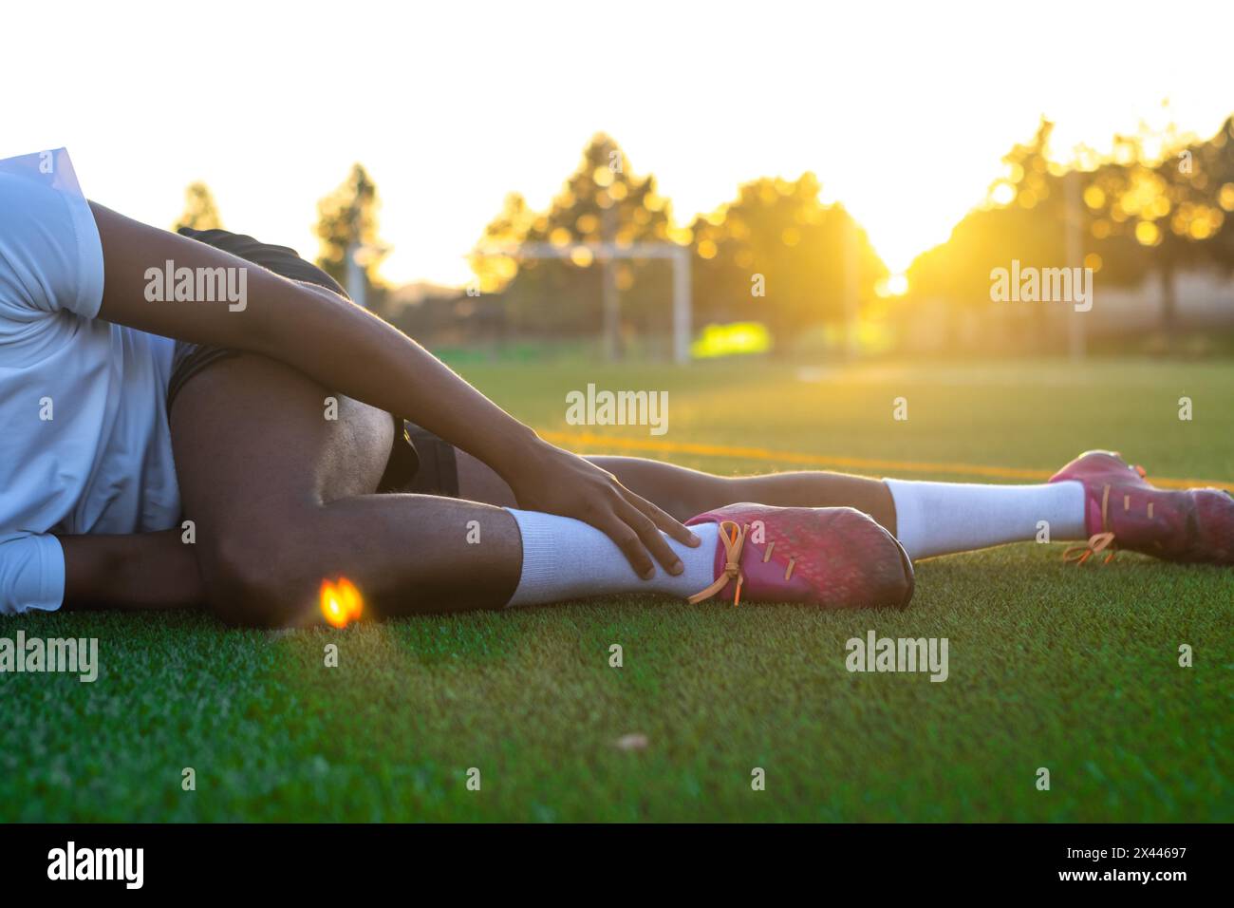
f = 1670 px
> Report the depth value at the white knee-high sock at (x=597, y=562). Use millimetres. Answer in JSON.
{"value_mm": 1752}
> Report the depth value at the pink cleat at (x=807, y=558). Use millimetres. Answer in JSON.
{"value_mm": 1763}
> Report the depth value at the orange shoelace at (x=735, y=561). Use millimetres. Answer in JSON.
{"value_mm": 1772}
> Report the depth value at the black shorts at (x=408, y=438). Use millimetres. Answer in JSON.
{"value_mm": 1966}
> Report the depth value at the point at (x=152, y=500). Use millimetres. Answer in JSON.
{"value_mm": 1854}
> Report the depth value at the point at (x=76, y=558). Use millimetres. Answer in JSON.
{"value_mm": 1771}
